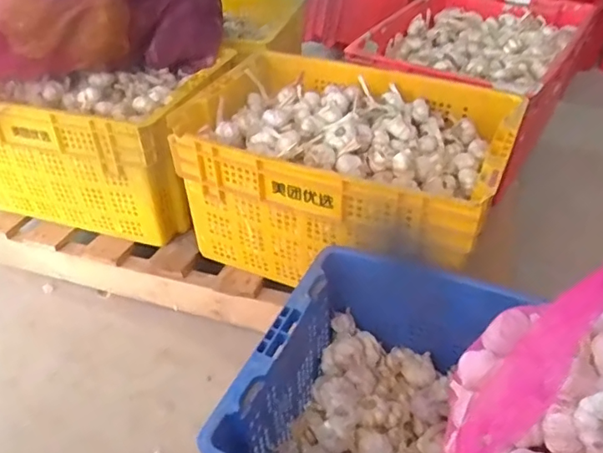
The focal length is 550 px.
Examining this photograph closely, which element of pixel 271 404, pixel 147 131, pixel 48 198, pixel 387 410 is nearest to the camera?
pixel 271 404

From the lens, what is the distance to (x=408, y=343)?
35.93 inches

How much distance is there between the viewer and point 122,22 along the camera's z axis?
1017 mm

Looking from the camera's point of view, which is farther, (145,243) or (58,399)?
(145,243)

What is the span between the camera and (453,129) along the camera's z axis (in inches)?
40.41

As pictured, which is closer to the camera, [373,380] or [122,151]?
[373,380]

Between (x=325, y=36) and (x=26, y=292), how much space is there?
4.015 ft

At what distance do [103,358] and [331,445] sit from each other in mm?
514

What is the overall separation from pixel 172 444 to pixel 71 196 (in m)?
0.551

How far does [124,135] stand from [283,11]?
57.8 centimetres

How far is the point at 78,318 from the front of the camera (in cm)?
115.6

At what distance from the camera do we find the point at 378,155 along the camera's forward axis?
0.905 metres

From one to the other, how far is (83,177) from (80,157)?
5.4cm

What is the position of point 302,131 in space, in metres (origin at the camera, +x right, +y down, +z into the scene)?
(0.002, -0.173, 1.008)

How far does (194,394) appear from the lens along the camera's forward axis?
3.308ft

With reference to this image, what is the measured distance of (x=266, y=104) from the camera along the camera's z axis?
1.108m

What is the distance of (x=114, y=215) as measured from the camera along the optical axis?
1148 mm

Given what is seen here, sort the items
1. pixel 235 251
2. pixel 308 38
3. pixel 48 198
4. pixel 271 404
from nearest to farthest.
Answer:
pixel 271 404, pixel 235 251, pixel 48 198, pixel 308 38

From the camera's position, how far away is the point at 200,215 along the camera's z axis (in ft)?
3.491

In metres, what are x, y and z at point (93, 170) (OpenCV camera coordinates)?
(-0.405, -0.108, 1.078)

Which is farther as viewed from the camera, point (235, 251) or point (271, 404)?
point (235, 251)

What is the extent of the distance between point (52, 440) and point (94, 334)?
0.216 meters

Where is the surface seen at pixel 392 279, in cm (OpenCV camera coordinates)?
(14.3, 8.3, 86.2)
